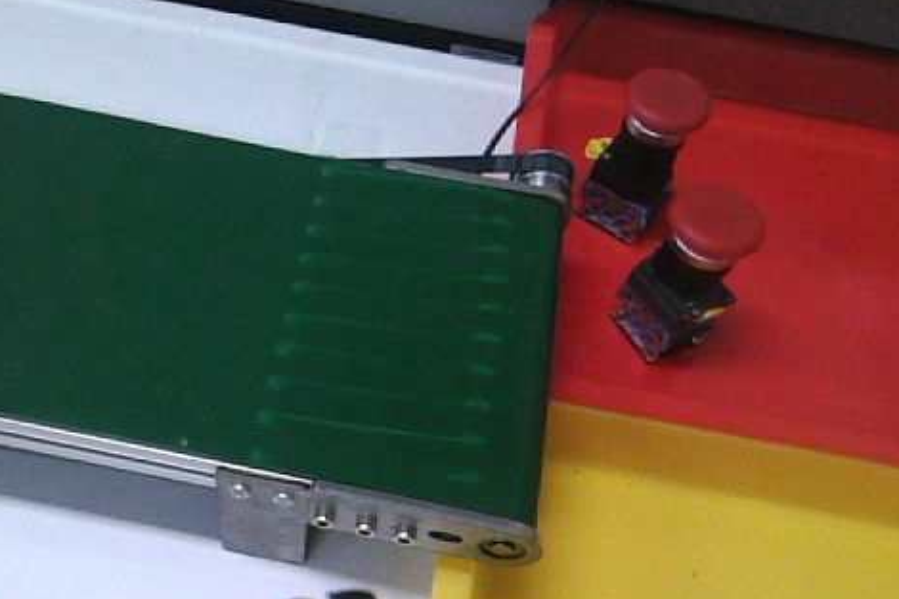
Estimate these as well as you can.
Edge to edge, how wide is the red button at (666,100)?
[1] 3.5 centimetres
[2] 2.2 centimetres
[1]
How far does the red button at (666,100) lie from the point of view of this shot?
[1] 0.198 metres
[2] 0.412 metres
[2]
